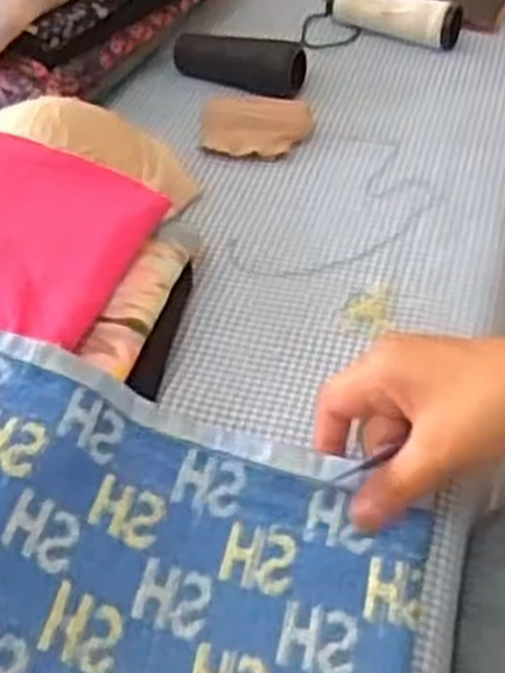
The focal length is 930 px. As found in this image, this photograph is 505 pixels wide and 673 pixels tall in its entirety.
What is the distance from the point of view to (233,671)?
421 millimetres

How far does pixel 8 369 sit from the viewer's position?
477 mm

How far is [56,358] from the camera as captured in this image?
48.1 centimetres

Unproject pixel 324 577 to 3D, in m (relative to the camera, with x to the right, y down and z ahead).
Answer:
(0.033, 0.107, 0.449)

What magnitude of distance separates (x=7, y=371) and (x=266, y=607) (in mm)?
167

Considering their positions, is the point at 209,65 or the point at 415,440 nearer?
the point at 415,440

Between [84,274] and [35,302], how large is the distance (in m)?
0.03

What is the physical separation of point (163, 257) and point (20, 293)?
3.37 inches

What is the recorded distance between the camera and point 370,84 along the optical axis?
71.9 centimetres

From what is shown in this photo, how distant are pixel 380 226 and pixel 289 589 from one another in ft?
0.82

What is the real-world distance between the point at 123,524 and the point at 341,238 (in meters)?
0.24

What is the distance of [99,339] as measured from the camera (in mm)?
516

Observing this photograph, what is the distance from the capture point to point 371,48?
75.6 centimetres

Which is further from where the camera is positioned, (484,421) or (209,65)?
(209,65)

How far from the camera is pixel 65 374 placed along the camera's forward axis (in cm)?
48.0

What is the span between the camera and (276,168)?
25.72 inches

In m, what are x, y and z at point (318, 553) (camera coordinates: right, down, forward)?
(0.031, 0.098, 0.459)

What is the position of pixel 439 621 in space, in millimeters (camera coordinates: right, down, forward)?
(84, 124, 445)

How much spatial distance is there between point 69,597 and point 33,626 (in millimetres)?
19

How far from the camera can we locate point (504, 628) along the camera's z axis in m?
0.45
